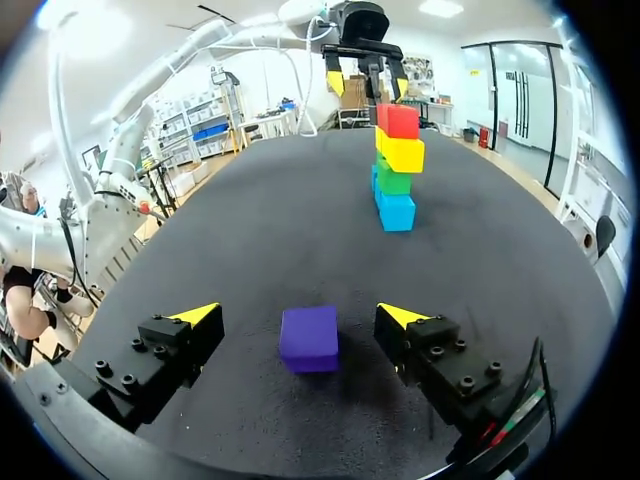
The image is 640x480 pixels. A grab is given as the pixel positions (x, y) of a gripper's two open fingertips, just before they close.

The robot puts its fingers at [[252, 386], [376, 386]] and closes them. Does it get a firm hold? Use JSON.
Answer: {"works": false, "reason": "slips"}

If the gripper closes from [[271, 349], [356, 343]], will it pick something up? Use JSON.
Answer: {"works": true}

